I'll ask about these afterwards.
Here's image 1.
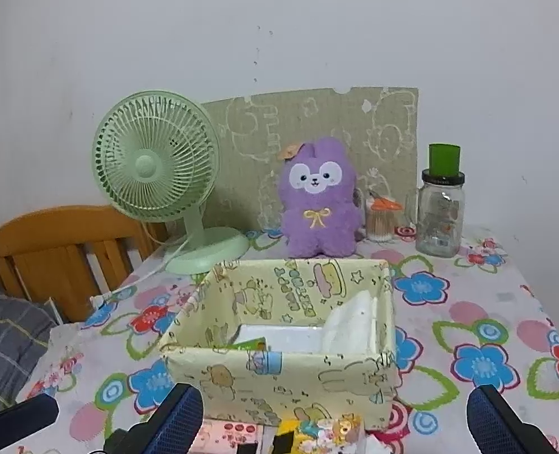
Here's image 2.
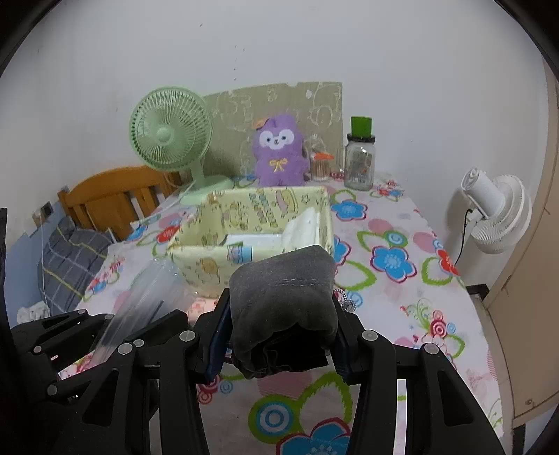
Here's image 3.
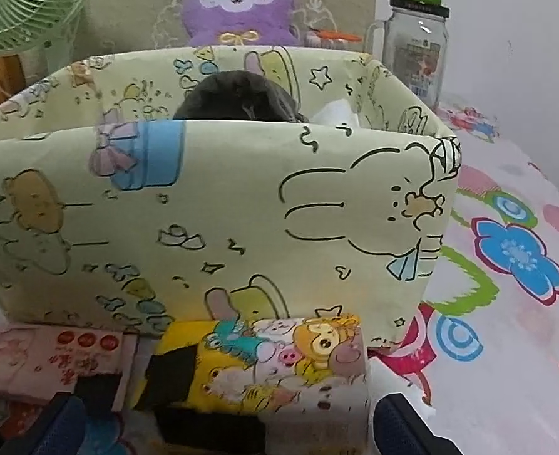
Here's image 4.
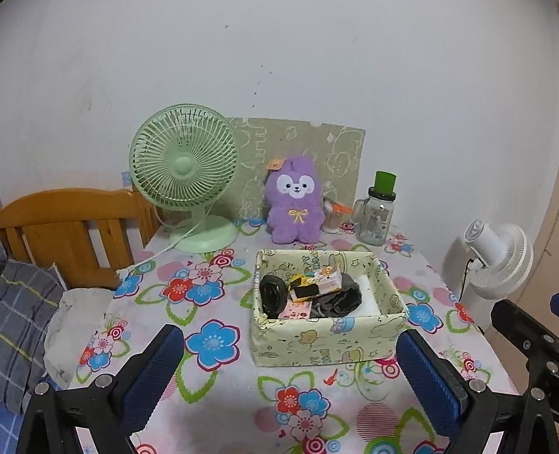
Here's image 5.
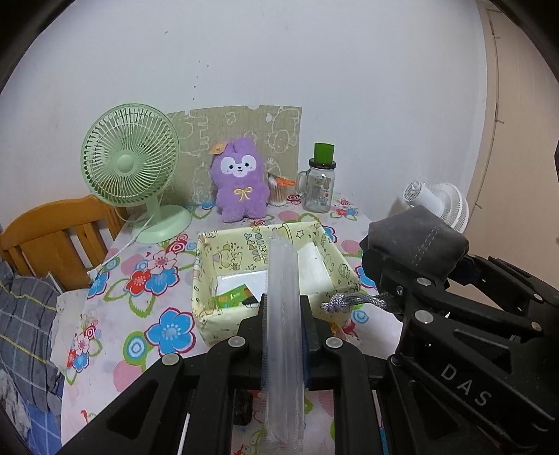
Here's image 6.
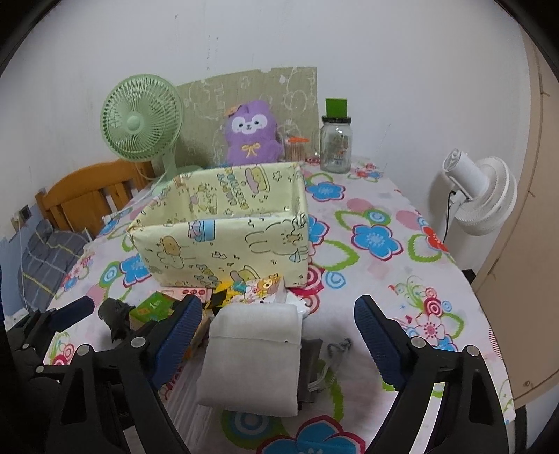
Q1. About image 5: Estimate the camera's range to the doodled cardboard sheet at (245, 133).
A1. 53.7 cm

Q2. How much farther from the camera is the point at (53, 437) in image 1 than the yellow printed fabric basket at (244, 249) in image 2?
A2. 6.6 cm

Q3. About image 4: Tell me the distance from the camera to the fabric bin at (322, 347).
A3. 28.3 cm

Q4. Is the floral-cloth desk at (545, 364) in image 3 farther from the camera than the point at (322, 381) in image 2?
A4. no

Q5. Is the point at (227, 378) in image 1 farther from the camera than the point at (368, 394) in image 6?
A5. yes

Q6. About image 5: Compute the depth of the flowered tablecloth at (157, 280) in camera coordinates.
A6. 35.8 cm

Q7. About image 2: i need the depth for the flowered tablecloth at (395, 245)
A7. 33.9 cm

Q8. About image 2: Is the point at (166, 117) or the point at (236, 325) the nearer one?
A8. the point at (236, 325)

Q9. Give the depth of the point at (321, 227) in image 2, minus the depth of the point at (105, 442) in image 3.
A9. 16.6 cm

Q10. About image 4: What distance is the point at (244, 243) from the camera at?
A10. 60.8 cm

